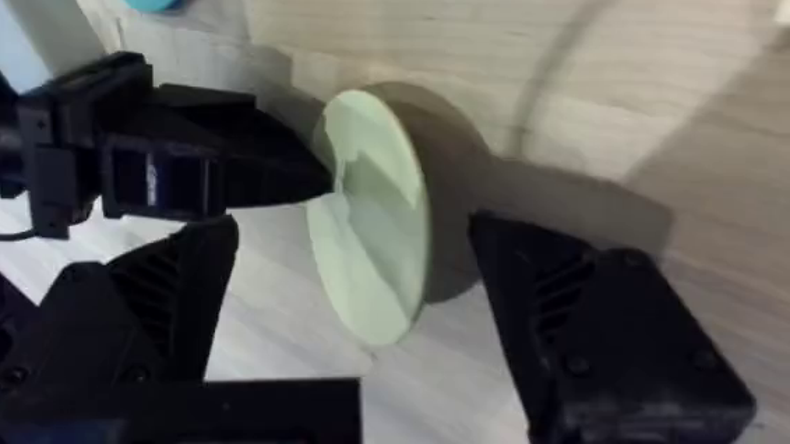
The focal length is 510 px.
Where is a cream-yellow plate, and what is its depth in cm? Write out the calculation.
Pixel: (369, 219)
Endpoints: (360, 92), (377, 344)
Span in the image = sqrt((377 - 360)**2 + (344 - 92)**2) = 253 px
Real span ~ 10.9 cm
Depth = focal length * real span / span in the image = 510 * 10.9 / 253 = 22.0 cm
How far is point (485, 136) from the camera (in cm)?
21.4
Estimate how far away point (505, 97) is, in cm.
20.3
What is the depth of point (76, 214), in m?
0.219
